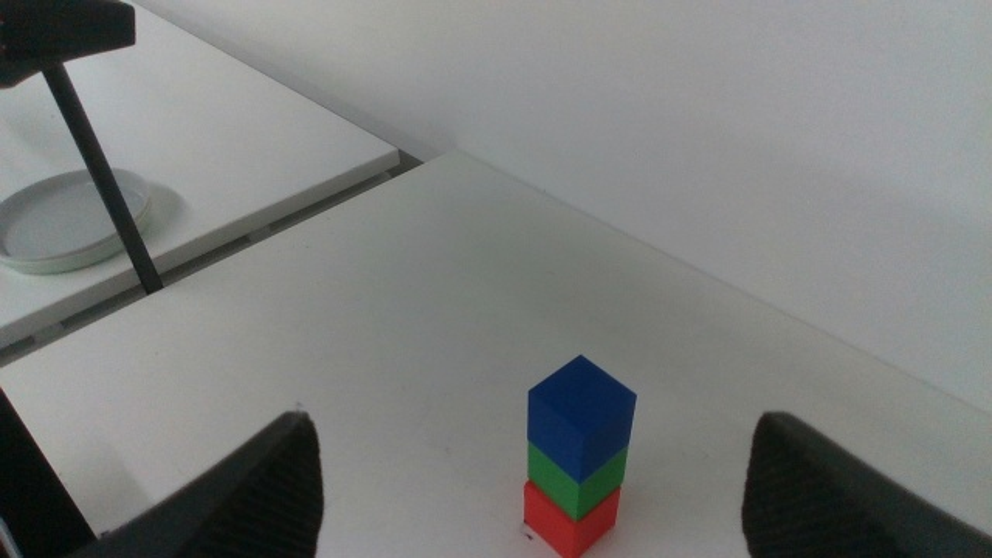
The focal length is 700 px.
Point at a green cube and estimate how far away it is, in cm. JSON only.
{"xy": [578, 498], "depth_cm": 46.8}
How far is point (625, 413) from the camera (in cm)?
44.3
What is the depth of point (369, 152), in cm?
99.9
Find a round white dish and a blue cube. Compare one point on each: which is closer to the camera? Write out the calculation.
Round white dish: at (70, 219), depth ≈ 83.9 cm
Blue cube: at (582, 414), depth ≈ 43.3 cm
Compare the depths: 43.3 < 83.9
Closer: blue cube
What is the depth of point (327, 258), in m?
0.815
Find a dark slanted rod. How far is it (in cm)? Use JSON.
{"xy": [101, 172], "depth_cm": 67.0}
